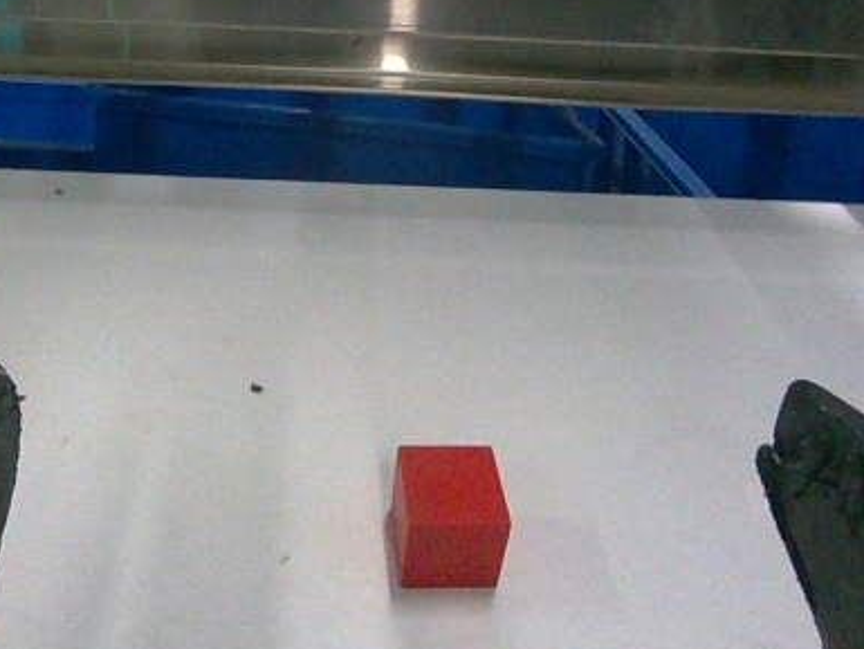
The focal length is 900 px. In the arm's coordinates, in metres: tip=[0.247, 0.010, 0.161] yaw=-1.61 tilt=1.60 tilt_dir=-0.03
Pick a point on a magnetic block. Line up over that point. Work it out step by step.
Magnetic block: pixel (449, 513)
Spot straight below the gripper: below the picture
Gap right in the picture ≈ 0.039 m
Gap up in the picture ≈ 0.138 m
Picture right, in the arm's axes = (cos(yaw), sin(yaw)) = (cos(-1.61), sin(-1.61)) = (-0.039, -0.999)
Picture up, in the arm's axes = (-sin(yaw), cos(yaw)) = (0.999, -0.039)
Move = gap right × picture right + gap up × picture up = 0.039 × (-0.039, -0.999) + 0.138 × (0.999, -0.039) = (0.136, -0.044) m
New position = tip + move = (0.247, 0.010) + (0.136, -0.044) = (0.383, -0.034) m
Length of the move = √(0.136² + (-0.044)²) = 0.143 m
Lined up before the move (within 0.02 m)? 0.143 ≥ 0.02, so no
